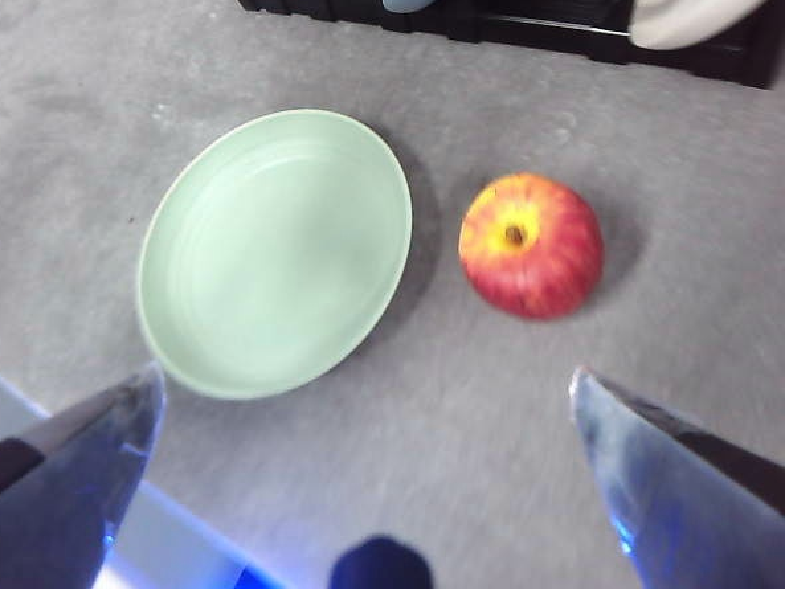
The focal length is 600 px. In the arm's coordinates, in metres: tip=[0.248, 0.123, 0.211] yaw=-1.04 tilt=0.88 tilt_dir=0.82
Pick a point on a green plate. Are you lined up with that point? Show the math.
Green plate: at (274, 254)
Going straight down, the gripper lands at: (496, 488)
Gap right in the image ≈ -0.137 m
Gap up in the image ≈ 0.155 m
Image right, in the arm's axes = (cos(yaw), sin(yaw)) = (cos(-1.04), sin(-1.04)) = (0.506, -0.862)
Image up, in the arm's axes = (-sin(yaw), cos(yaw)) = (0.862, 0.506)
Move = gap right × image right + gap up × image up = -0.137 × (0.506, -0.862) + 0.155 × (0.862, 0.506) = (0.064, 0.197) m
Goal = tip + move = (0.248, 0.123) + (0.064, 0.197) = (0.312, 0.320) m
Length of the move = √(0.064² + 0.197²) = 0.207 m
Lined up (within 0.02 m)? 0.207 ≥ 0.02, so no
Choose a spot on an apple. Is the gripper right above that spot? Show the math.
Apple: at (530, 241)
Going straight down, the gripper lands at: (496, 488)
Gap right in the image ≈ 0.034 m
Gap up in the image ≈ 0.103 m
Image right, in the arm's axes = (cos(yaw), sin(yaw)) = (cos(-1.04), sin(-1.04)) = (0.506, -0.862)
Image up, in the arm's axes = (-sin(yaw), cos(yaw)) = (0.862, 0.506)
Move = gap right × image right + gap up × image up = 0.034 × (0.506, -0.862) + 0.103 × (0.862, 0.506) = (0.106, 0.023) m
Goal = tip + move = (0.248, 0.123) + (0.106, 0.023) = (0.354, 0.146) m
Length of the move = √(0.106² + 0.023²) = 0.108 m
Lined up (within 0.02 m)? 0.108 ≥ 0.02, so no
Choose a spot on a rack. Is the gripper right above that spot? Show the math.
Rack: at (565, 3)
Going straight down, the gripper lands at: (496, 488)
Gap right in the image ≈ 0.074 m
Gap up in the image ≈ 0.295 m
Image right, in the arm's axes = (cos(yaw), sin(yaw)) = (cos(-1.04), sin(-1.04)) = (0.506, -0.862)
Image up, in the arm's axes = (-sin(yaw), cos(yaw)) = (0.862, 0.506)
Move = gap right × image right + gap up × image up = 0.074 × (0.506, -0.862) + 0.295 × (0.862, 0.506) = (0.292, 0.085) m
Goal = tip + move = (0.248, 0.123) + (0.292, 0.085) = (0.540, 0.208) m
Length of the move = √(0.292² + 0.085²) = 0.304 m
Lined up (within 0.02 m)? 0.304 ≥ 0.02, so no
